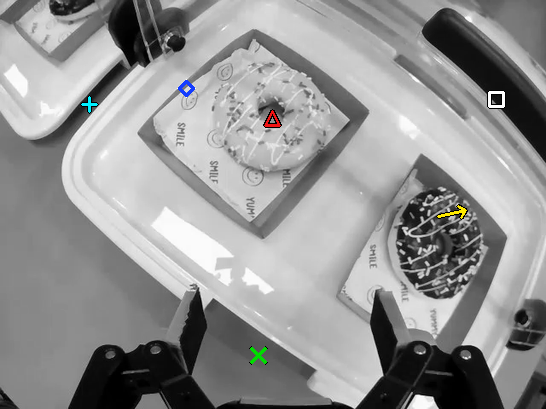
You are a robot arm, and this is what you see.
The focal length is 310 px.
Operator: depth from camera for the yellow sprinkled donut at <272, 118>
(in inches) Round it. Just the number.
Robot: 10
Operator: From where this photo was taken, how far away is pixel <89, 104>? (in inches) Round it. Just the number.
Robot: 10
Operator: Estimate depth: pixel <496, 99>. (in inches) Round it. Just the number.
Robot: 3
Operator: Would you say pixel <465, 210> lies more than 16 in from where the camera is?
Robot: no
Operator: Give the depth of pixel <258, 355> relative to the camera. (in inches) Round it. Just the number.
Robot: 9
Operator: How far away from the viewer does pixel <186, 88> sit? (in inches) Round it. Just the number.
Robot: 9
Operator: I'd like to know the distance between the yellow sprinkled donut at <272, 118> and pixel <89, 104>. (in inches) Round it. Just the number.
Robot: 7
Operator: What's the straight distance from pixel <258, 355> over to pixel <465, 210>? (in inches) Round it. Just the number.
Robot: 8
